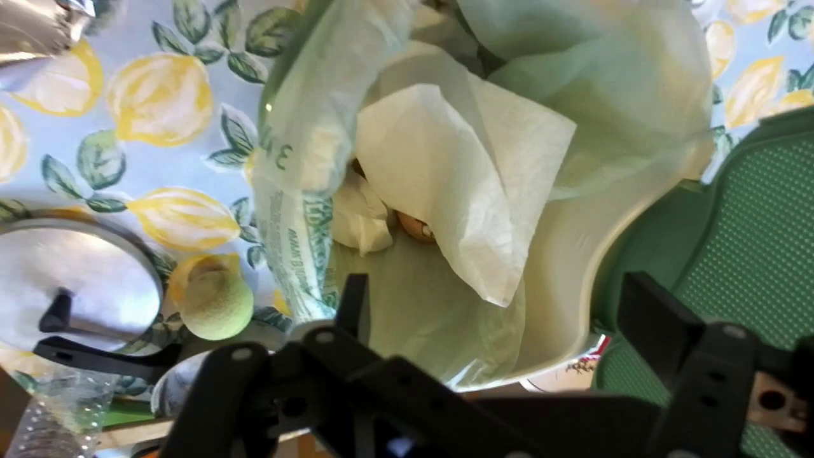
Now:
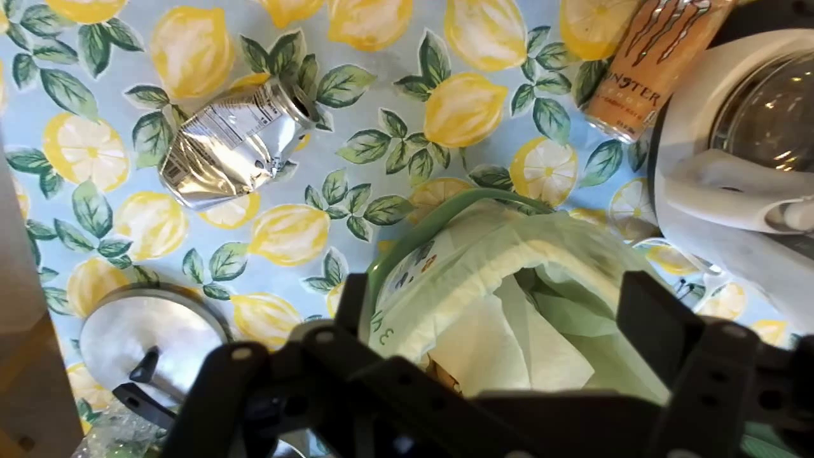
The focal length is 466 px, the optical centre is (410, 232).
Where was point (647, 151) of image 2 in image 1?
out of view
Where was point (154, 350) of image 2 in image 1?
[61, 292]
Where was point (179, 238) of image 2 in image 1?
[21, 146]
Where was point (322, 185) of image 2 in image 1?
[172, 17]
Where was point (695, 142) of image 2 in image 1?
out of view
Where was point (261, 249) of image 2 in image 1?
[135, 132]
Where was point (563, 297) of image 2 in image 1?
[517, 56]
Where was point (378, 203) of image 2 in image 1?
[258, 24]
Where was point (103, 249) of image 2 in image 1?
out of view
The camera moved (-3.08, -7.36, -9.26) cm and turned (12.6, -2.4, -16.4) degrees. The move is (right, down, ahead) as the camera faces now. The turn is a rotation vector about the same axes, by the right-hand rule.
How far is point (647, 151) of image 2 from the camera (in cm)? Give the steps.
Match in image 1: out of view, so can't triangulate
Estimated depth ≈ 49.1 cm
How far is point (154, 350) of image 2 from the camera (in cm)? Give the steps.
Match in image 1: (61, 292)
Lens distortion: small
Corrected for the turn = (61, 292) rotated by (-12.6, 2.4, 16.4) degrees = (64, 295)
Disparity in x = 64 - 154 = -90 px
Pixels from centre = 64 - 410 = -346 px
Depth = (focal length * move right - pixels from centre * move ahead) / disparity = (466 * (-3.08) - (-346) * (-9.26)) / (-90) = (-1435.28 - 3203.96) / (-90) = -4639.24 / (-90) = 51.5 cm
